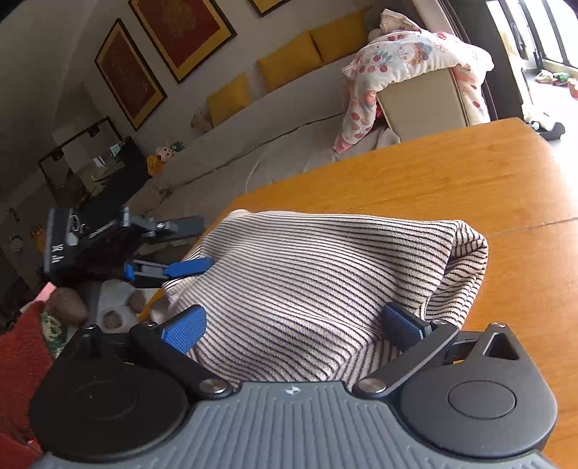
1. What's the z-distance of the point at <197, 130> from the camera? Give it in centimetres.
Roughly 197.7 cm.
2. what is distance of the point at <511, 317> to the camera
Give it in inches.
Roughly 4.6 in.
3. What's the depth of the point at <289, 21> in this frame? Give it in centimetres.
Roughly 120.6 cm.
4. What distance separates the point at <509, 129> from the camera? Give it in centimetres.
Roughly 26.4 cm.
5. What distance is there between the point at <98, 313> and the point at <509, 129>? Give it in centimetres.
Roughly 54.2 cm.
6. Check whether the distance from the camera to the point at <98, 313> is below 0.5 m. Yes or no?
Yes.
